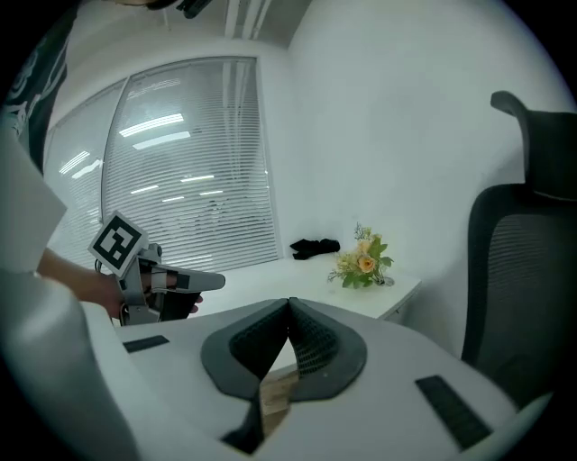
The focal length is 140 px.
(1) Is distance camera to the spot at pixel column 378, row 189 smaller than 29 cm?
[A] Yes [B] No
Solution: [B] No
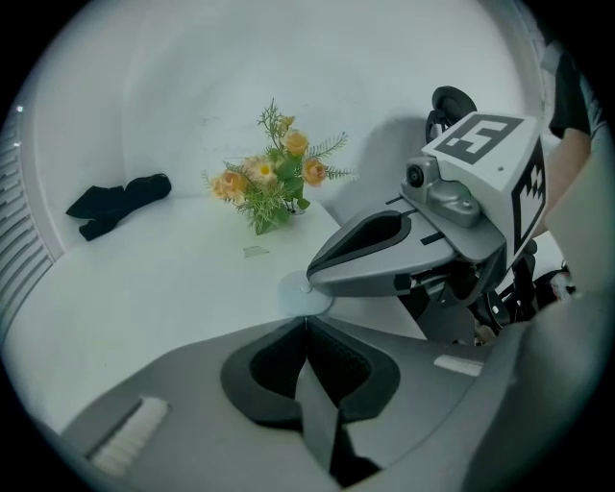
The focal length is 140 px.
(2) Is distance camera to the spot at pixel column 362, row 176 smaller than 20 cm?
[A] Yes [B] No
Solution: [B] No
